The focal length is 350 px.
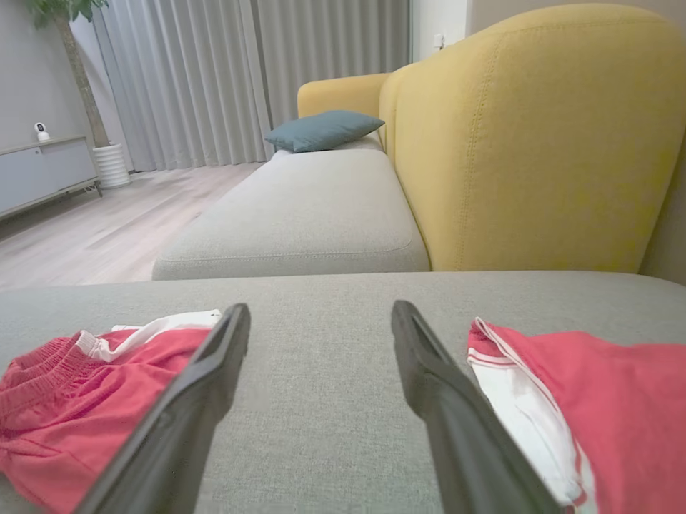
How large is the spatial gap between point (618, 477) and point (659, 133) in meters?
0.500

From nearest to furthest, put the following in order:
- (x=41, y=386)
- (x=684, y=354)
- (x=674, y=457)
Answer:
(x=674, y=457), (x=41, y=386), (x=684, y=354)

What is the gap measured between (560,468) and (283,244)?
554 millimetres

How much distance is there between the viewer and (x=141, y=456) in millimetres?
55

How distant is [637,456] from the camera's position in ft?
0.608

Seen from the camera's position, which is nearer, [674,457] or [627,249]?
[674,457]

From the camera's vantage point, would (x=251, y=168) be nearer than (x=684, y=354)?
No

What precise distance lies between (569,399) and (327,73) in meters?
3.735

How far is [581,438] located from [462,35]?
6.148 feet

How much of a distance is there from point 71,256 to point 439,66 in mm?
1838

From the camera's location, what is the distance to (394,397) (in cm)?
26.6

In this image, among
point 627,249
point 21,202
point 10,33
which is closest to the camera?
point 627,249

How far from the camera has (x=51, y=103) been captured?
2765 mm

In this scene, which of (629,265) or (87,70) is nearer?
(629,265)

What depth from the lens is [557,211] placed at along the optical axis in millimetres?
533

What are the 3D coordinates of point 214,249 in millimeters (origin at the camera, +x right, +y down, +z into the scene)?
(-255, -15, 682)

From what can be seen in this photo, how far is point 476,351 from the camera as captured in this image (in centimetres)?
29.3

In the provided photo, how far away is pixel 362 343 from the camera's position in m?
0.325

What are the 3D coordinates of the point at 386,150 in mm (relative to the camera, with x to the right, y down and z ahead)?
(206, -515, 1774)

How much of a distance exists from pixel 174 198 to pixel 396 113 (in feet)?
5.978

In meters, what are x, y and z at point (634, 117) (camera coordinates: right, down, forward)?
(0.374, -0.179, 0.480)

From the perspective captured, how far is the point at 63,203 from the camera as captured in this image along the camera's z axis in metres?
2.759

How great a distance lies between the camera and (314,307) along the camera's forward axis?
39.2 centimetres
